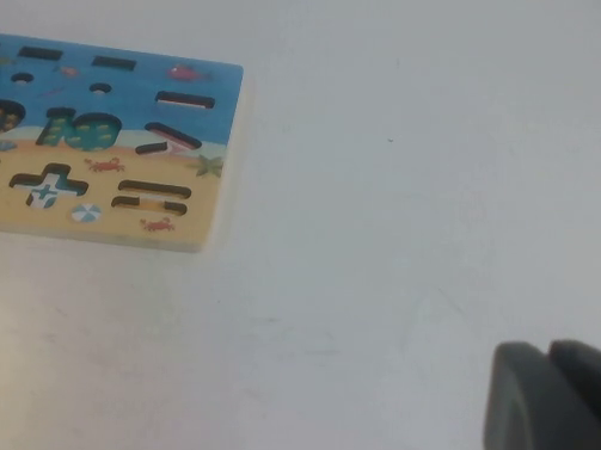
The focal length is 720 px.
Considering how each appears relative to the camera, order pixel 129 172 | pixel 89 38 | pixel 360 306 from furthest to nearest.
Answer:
pixel 89 38, pixel 129 172, pixel 360 306

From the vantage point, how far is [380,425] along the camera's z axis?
9.92 inches

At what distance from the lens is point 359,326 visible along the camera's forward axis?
0.289 meters

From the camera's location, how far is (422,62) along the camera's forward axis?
1.568ft

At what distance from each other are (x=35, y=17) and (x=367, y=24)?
0.221 meters

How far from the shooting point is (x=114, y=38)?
1.474 feet

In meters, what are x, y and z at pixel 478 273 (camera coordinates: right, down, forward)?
(0.078, 0.022, 0.321)

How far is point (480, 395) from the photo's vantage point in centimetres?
26.8

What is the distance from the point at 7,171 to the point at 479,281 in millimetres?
219

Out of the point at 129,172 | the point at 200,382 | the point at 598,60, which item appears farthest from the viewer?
the point at 598,60

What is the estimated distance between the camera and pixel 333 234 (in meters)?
0.332

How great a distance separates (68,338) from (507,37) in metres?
0.386

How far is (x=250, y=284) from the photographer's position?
30.0 centimetres

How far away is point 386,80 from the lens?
1.486 feet

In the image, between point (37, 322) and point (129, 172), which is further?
point (129, 172)

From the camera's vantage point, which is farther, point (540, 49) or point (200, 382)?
point (540, 49)

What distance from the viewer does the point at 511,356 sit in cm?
11.2

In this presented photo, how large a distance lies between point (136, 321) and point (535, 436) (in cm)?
21.1

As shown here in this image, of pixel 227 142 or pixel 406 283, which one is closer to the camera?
pixel 406 283

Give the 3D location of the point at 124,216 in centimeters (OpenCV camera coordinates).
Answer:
(-7.8, -0.4, 31.7)

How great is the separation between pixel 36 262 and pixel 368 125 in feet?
0.655

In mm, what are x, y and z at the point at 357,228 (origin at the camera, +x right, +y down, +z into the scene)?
(27, 2, 338)

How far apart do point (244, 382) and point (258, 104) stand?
20.0 centimetres
